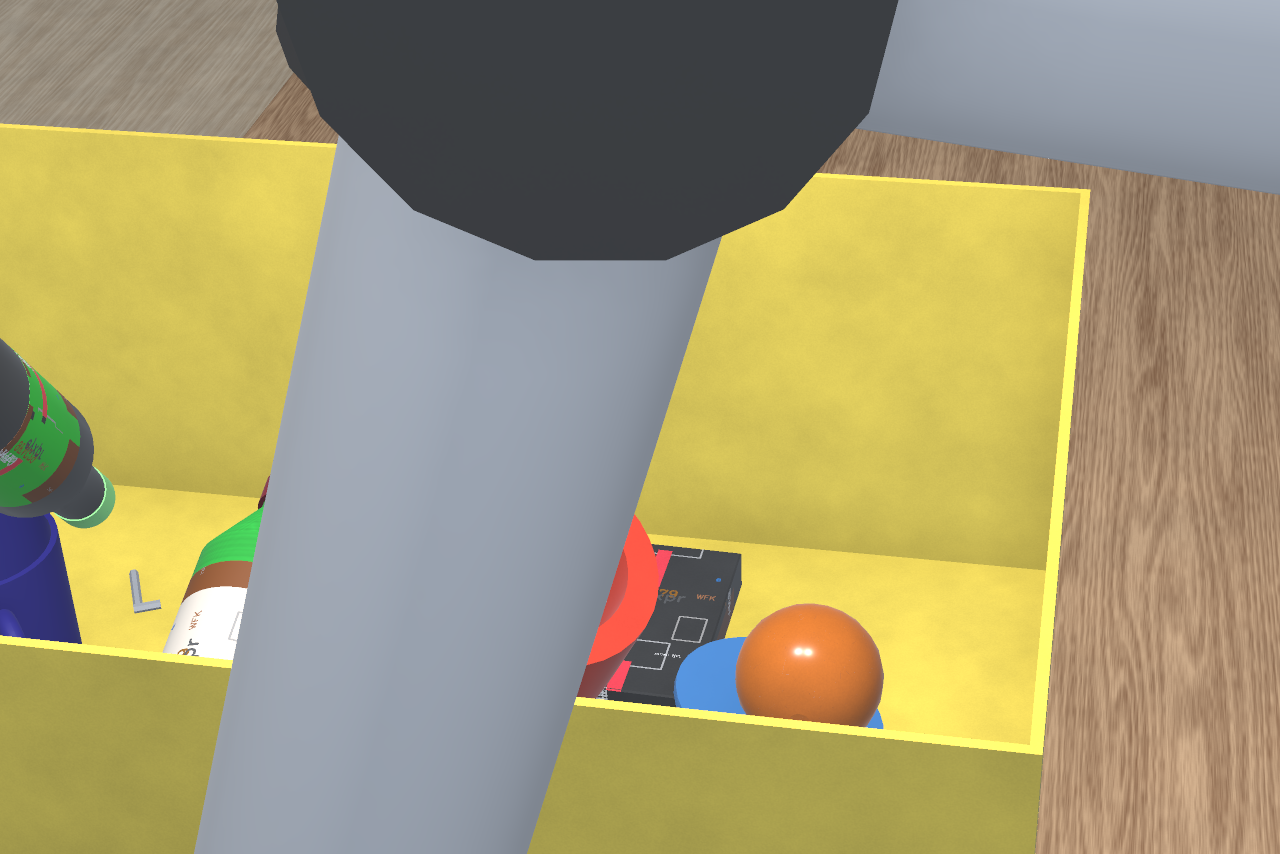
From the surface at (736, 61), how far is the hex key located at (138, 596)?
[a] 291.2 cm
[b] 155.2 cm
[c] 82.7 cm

[c] 82.7 cm

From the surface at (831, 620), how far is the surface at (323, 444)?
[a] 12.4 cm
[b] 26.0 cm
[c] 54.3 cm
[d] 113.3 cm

[c] 54.3 cm

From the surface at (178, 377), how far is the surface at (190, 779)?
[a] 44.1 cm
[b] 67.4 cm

[a] 44.1 cm

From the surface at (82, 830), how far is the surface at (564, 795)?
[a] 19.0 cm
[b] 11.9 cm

[a] 19.0 cm

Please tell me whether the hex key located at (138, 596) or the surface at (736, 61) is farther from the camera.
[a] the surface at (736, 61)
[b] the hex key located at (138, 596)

[b] the hex key located at (138, 596)

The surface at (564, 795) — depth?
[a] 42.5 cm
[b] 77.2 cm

[b] 77.2 cm

